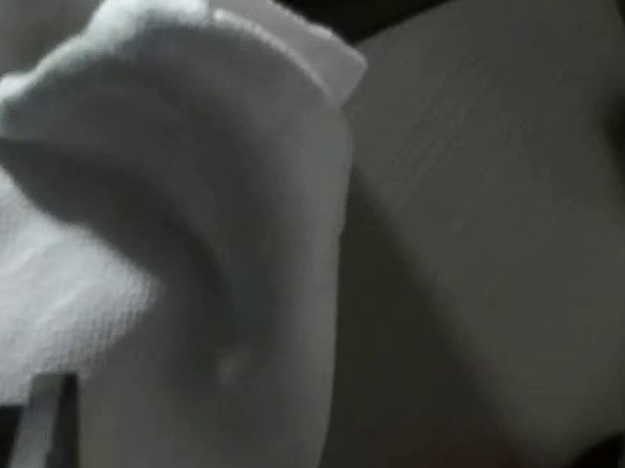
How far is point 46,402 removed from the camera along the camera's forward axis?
13.6 centimetres

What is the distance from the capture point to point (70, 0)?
176mm

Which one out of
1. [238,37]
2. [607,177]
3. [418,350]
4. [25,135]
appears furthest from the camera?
[607,177]

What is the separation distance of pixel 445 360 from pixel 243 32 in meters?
0.201

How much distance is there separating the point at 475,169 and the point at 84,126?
193 mm

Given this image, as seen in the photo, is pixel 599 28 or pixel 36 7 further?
pixel 599 28

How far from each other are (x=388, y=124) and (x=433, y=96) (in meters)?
0.021

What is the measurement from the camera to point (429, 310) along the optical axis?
345 millimetres

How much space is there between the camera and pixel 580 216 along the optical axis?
0.388 m

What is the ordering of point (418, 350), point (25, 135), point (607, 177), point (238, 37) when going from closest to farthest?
1. point (238, 37)
2. point (25, 135)
3. point (418, 350)
4. point (607, 177)

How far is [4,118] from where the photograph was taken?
195 millimetres

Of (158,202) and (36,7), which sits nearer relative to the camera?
(36,7)

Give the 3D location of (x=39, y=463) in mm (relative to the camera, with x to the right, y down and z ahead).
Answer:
(-34, 29, 121)

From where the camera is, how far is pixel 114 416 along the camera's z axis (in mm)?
221

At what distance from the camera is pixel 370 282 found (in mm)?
331

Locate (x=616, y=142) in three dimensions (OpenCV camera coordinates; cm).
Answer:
(11.1, -3.4, 40.1)

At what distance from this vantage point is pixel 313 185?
0.200m

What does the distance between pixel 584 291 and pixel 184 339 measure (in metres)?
0.207

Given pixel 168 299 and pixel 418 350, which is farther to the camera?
pixel 418 350

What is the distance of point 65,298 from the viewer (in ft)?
0.685

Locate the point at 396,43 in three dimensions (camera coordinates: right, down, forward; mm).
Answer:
(26, -62, 341)

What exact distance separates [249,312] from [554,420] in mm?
189

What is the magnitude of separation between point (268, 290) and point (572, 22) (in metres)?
0.220
